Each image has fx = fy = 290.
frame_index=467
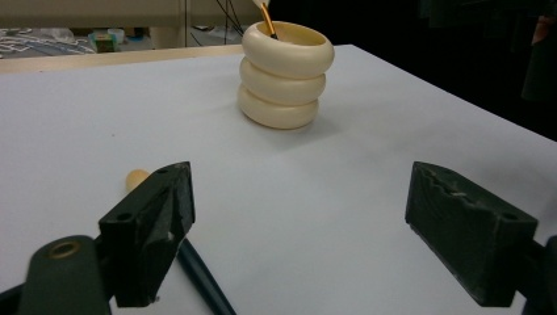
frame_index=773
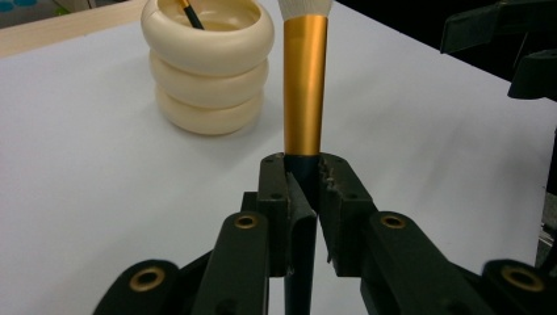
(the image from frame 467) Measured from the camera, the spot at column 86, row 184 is 231 mm away.
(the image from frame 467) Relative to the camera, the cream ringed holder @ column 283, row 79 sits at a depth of 298 mm.
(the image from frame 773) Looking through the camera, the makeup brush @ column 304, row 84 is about 86 mm away.
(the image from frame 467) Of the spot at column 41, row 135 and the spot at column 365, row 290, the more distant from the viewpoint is the spot at column 41, row 135.
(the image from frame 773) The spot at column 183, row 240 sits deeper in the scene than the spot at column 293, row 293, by 109 mm.
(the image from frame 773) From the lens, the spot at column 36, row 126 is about 242 mm away.
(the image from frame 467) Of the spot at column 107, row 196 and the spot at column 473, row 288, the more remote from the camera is the spot at column 107, row 196.
